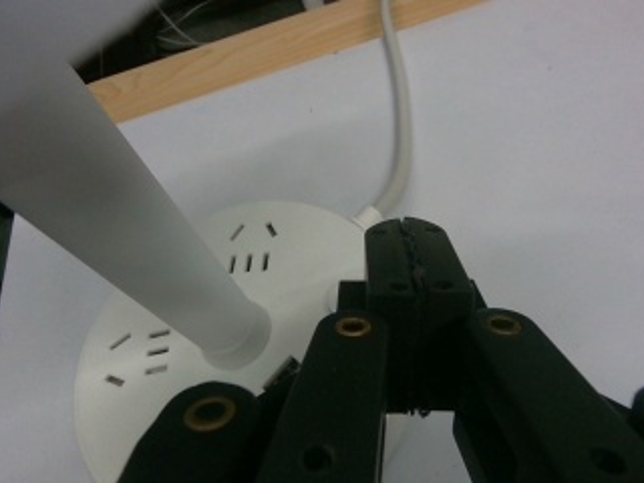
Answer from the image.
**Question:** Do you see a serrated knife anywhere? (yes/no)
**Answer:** No

**Question:** The white stem at pixel (123, 212) — depth? [cm] Leave out the unit.
**Answer:** 9.0

**Question:** Where in the image do you see a wooden strip, and how far from the camera (in cm)?
**Answer:** (266, 47), 31.5 cm

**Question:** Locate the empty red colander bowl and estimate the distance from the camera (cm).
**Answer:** Not found

**Question:** please estimate depth for pixel (616, 147)
[cm] Leave out the unit.
**Answer:** 19.1

